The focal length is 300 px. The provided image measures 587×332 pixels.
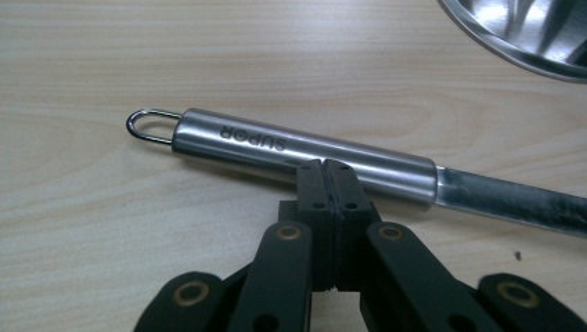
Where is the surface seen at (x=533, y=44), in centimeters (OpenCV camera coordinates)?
(13.7, -6.9, 17.0)

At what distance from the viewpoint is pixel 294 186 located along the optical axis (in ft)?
0.388

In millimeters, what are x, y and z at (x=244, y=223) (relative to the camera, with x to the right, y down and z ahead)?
(-19, 22, 118)

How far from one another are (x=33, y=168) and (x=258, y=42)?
11.4 centimetres

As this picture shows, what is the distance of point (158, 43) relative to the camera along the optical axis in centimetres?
15.0

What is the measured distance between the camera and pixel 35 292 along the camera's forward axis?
10.2 cm

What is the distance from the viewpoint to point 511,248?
124 mm

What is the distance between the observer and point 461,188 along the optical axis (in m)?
0.117

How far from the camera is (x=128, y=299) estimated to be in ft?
0.340

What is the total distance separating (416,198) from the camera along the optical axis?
0.102m

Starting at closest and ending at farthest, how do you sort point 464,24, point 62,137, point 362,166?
point 362,166 → point 62,137 → point 464,24

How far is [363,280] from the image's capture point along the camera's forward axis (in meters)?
0.077

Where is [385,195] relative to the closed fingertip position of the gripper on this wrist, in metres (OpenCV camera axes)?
(0.021, 0.002, -0.015)

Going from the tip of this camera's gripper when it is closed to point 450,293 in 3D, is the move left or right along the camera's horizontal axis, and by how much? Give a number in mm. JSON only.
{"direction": "right", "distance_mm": 18}

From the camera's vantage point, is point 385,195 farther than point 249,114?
No

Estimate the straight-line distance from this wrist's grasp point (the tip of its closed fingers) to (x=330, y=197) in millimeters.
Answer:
29

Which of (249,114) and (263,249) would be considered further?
(249,114)

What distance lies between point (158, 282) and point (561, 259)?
0.525ft

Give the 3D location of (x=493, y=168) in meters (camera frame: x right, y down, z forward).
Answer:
(0.093, 0.001, 0.139)

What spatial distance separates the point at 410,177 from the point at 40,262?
0.131m

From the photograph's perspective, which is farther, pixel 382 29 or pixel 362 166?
pixel 382 29

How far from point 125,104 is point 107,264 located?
6.9 centimetres

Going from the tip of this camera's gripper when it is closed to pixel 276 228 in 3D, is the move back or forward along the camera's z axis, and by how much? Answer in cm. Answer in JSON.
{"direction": "back", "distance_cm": 4.1}

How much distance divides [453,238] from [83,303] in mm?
140

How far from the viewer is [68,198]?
0.115 metres

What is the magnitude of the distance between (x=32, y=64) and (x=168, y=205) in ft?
0.319

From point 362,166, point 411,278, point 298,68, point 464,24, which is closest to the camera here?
point 411,278
